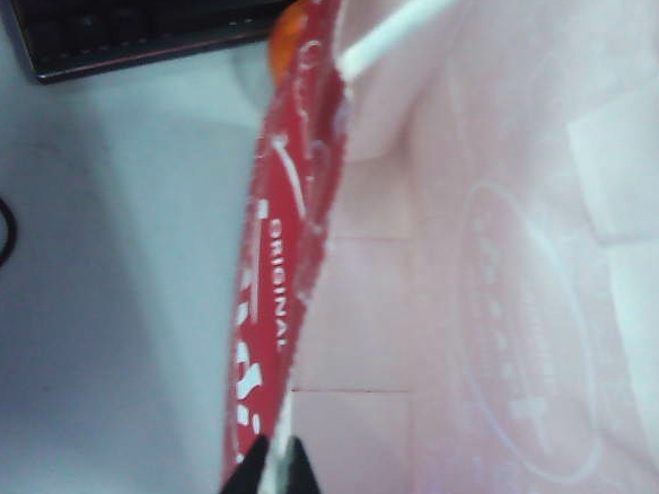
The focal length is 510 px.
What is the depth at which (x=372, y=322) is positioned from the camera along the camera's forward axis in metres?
0.303

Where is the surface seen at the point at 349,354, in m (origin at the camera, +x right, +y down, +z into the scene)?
(0.012, 0.063, 0.300)

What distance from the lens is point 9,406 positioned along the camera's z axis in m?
0.290

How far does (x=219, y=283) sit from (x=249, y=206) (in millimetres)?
54

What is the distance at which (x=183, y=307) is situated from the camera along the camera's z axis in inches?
12.87

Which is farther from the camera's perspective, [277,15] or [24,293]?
[277,15]

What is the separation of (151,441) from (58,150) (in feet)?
0.618

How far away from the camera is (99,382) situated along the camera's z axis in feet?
1.002

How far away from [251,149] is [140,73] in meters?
0.088

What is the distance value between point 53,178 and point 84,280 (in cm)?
6.6

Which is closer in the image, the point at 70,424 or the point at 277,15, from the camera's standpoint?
the point at 70,424

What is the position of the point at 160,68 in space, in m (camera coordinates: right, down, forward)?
(-0.115, -0.122, 0.350)

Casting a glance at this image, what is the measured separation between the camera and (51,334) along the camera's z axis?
0.303 meters

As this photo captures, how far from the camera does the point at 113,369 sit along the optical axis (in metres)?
0.309

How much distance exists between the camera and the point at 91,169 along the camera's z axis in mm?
325

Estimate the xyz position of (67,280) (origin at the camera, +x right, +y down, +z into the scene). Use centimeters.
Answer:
(-15.8, 2.0, 31.0)

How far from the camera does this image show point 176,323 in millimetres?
324

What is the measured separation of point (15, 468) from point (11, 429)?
0.070 feet

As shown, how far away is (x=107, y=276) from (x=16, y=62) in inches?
5.85

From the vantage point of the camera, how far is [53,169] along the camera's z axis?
319 millimetres
